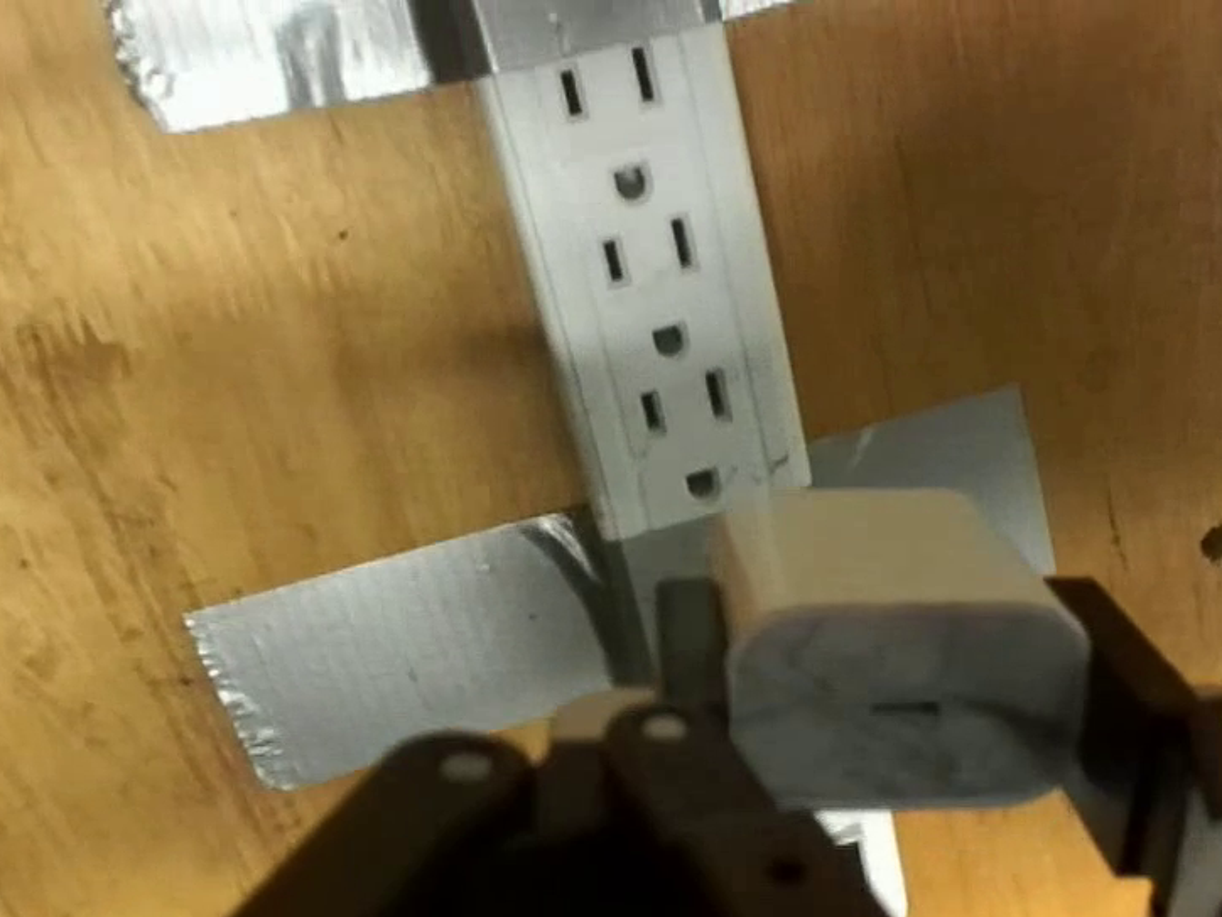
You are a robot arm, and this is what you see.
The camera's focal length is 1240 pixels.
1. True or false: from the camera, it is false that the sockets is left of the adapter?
false
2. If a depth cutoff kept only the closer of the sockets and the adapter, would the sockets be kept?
no
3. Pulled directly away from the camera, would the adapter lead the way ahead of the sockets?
no
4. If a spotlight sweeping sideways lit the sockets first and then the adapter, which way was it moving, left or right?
right
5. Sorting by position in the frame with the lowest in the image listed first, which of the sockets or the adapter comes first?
the adapter
